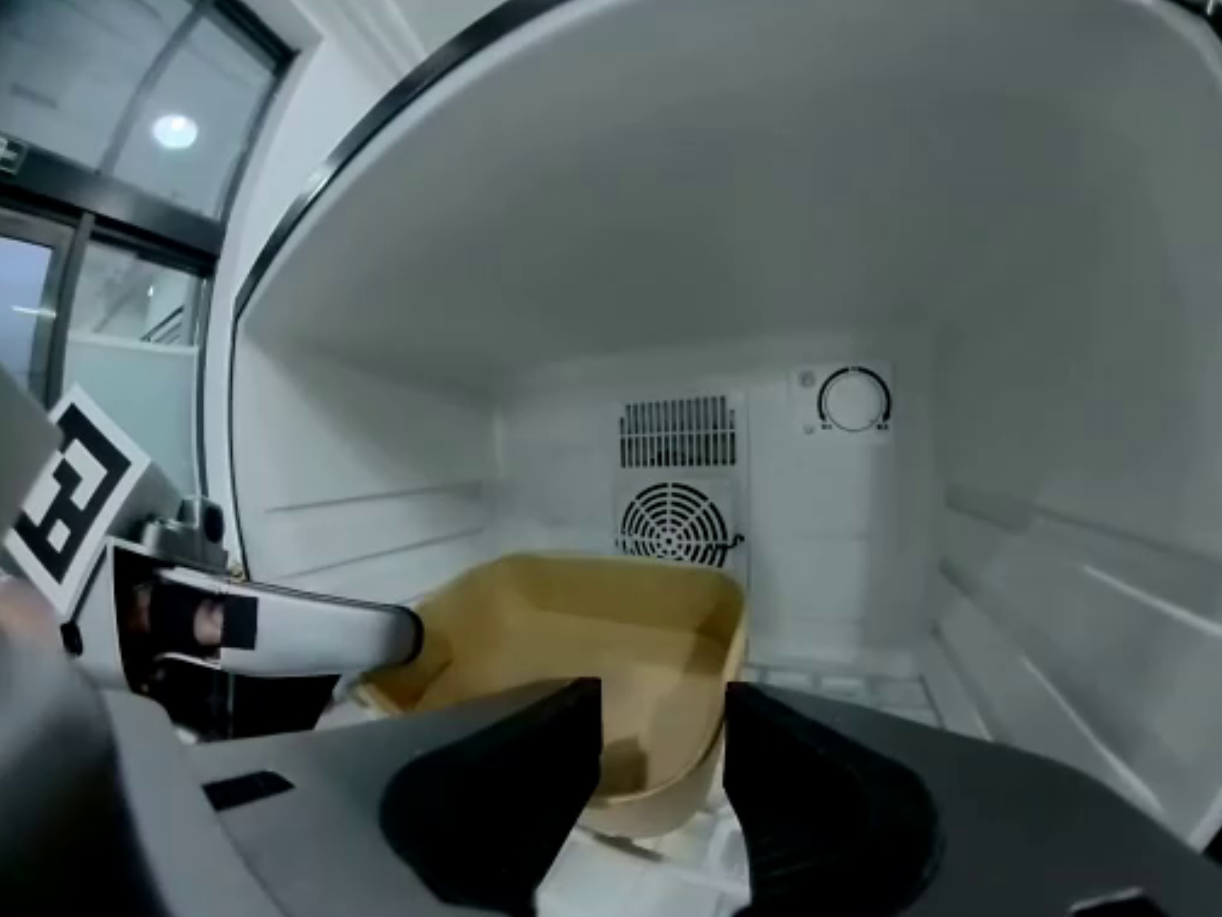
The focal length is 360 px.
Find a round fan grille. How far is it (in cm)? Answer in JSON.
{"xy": [670, 517], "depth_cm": 25.6}
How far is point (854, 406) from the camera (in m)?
0.211
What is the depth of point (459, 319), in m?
0.175
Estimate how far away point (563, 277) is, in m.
0.147
